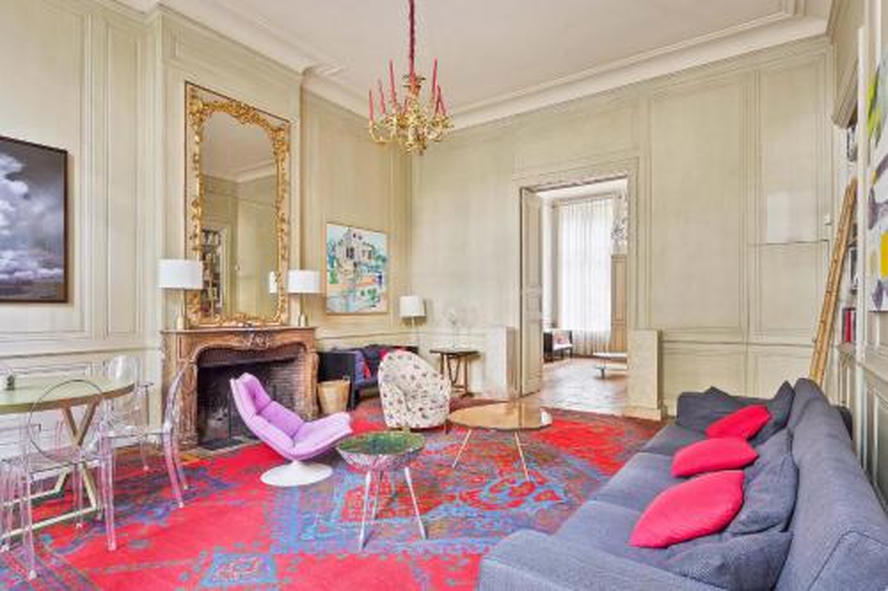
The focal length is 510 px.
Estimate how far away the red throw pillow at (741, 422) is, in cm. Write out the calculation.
Edge pixels: (707, 437), (767, 408)
Physical span ~ 38.9 cm
Apparent span = sqrt((767 - 707)**2 + (437 - 408)**2) = 67 px
Distance from the camera = focal length * physical span / apparent span = 510 * 38.9 / 67 = 296.1 cm
